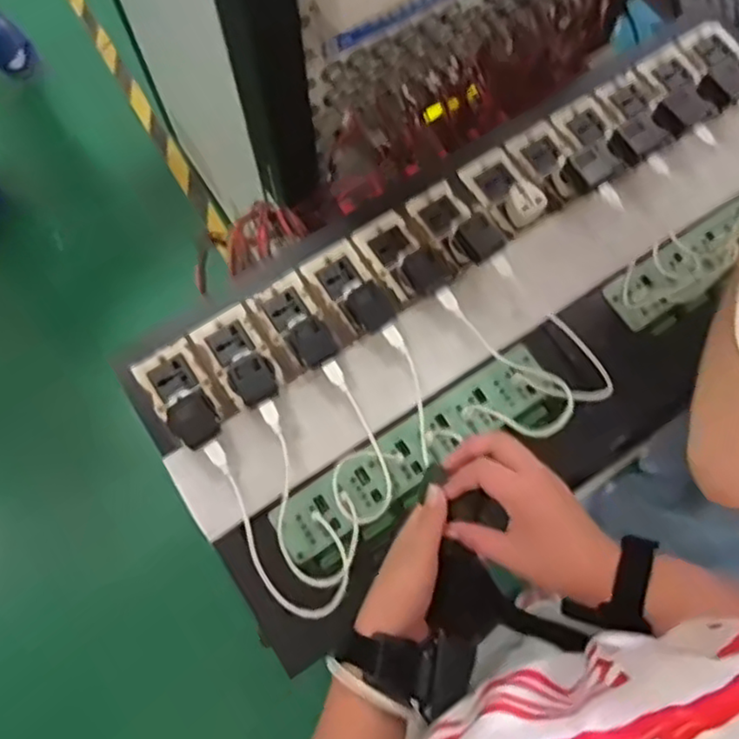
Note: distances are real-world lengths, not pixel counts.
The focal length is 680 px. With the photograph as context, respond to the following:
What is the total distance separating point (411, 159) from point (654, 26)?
0.426 meters

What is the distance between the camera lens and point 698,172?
0.729 metres

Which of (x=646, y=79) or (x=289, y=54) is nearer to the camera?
(x=289, y=54)

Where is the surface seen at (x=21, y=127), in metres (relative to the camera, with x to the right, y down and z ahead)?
(-0.910, -0.633, 1.762)

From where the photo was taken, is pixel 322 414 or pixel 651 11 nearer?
pixel 322 414

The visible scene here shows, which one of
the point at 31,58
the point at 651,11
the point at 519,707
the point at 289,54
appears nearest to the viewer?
the point at 519,707

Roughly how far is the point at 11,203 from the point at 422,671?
169.2 centimetres

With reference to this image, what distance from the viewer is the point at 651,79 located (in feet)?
2.656

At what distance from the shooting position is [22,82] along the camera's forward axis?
1.754m

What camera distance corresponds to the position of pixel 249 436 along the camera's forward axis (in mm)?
696

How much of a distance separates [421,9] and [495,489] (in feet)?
1.887

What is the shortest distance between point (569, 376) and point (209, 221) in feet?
3.703

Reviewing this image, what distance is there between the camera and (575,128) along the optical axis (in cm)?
79.9

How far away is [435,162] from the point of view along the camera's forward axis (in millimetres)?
849

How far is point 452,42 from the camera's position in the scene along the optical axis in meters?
0.803

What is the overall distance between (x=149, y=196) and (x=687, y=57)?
1.203 metres

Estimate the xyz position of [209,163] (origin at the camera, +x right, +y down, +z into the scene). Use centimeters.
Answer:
(-32.5, -41.9, 136.1)

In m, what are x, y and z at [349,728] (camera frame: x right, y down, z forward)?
(-0.013, 0.239, 0.465)

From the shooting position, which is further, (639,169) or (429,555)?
(639,169)

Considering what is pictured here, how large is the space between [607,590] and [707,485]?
11.4 centimetres

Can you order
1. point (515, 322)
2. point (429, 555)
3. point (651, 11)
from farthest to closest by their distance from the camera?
1. point (651, 11)
2. point (515, 322)
3. point (429, 555)

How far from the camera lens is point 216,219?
5.275 feet

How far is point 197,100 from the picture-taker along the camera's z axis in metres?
1.251
